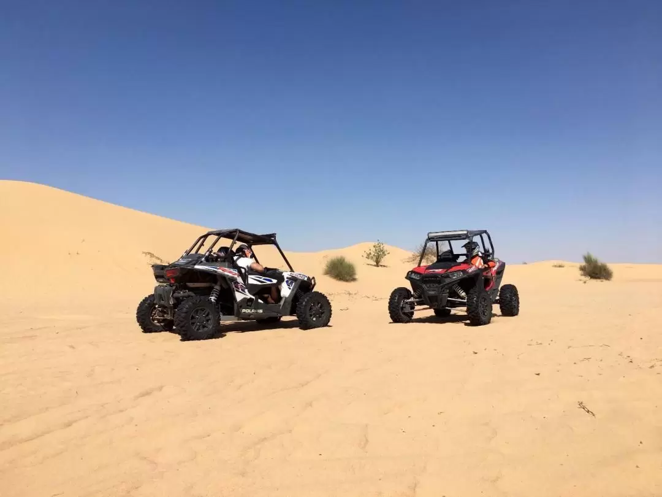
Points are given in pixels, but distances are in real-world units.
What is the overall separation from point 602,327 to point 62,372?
28.0 feet

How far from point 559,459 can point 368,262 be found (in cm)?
3383

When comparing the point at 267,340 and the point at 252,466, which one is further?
the point at 267,340

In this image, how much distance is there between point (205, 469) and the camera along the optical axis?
3271mm

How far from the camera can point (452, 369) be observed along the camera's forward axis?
18.9 ft

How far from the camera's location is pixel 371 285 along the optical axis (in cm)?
2548

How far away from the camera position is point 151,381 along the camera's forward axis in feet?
17.6

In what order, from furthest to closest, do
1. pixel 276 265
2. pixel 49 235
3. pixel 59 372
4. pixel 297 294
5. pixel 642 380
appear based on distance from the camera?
pixel 276 265
pixel 49 235
pixel 297 294
pixel 59 372
pixel 642 380

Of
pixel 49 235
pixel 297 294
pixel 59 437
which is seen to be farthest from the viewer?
pixel 49 235

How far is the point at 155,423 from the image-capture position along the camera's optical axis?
4.10m

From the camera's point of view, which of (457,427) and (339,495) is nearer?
(339,495)

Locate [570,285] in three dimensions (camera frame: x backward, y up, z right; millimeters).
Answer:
(-22969, -1810, 11711)

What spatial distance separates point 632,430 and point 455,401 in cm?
144

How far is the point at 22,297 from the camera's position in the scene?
14008 mm

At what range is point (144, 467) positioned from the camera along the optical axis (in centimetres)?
331

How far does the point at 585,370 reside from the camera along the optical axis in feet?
17.6

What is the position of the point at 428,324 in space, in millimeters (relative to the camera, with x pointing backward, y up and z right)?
(-9805, -1590, 2037)

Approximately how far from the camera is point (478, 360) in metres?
6.15

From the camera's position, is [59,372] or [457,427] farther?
[59,372]

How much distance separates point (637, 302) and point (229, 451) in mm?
13049

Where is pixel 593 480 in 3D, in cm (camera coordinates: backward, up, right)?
(-293, -145, 163)

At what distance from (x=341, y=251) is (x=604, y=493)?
43.7 meters

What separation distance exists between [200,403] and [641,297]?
584 inches
